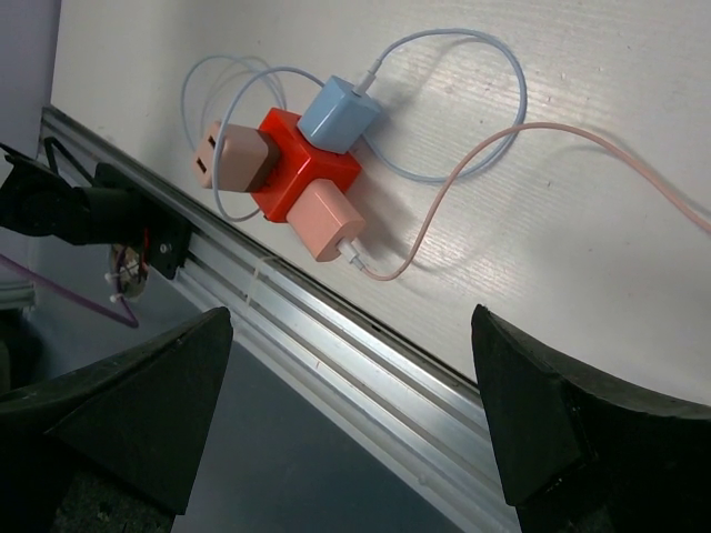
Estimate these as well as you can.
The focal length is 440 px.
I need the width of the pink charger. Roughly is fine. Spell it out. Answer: Four centimetres.
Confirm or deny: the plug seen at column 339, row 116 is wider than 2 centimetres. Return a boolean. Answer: True
